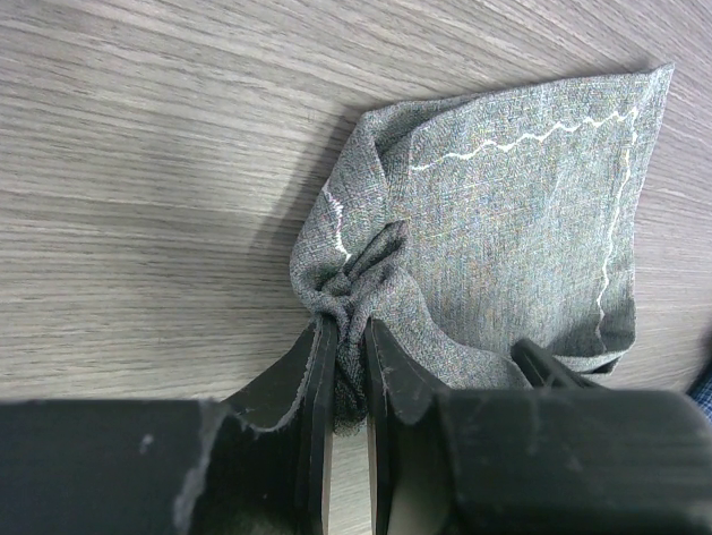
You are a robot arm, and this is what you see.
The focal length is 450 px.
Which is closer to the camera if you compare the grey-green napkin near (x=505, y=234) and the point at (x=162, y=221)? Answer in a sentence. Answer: Of the grey-green napkin near (x=505, y=234) and the point at (x=162, y=221), the one in front from the camera's view is the point at (x=162, y=221).
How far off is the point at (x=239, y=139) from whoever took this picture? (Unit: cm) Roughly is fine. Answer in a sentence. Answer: Measured from the camera, the point at (x=239, y=139) is 13 centimetres away.
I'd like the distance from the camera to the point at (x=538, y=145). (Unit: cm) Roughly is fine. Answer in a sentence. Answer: In this image, the depth of the point at (x=538, y=145) is roughly 20 centimetres.
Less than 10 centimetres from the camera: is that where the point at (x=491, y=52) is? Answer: no
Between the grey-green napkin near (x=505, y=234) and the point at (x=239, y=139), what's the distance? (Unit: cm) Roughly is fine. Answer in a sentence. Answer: Measured in 3D, the distance from the grey-green napkin near (x=505, y=234) to the point at (x=239, y=139) is 13 centimetres.
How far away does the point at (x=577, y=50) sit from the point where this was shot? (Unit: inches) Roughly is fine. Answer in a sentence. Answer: The point at (x=577, y=50) is at a depth of 8 inches.
